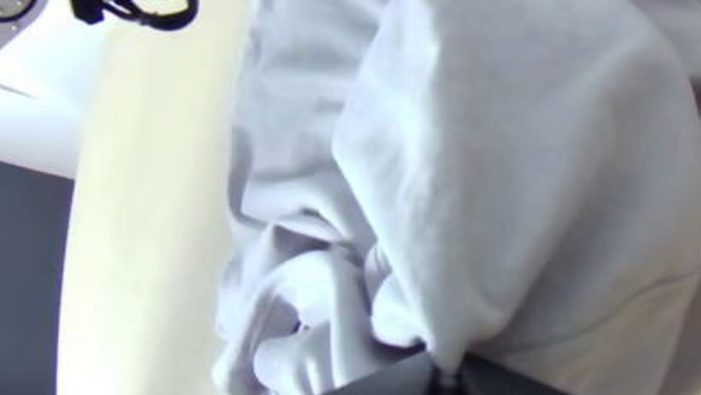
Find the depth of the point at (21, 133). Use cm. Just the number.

137.9

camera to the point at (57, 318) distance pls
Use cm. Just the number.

164.6

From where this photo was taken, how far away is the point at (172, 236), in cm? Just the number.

50.3

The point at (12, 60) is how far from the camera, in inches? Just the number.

38.4

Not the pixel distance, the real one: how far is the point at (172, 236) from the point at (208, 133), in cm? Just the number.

9.5

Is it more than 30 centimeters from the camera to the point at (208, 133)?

Yes

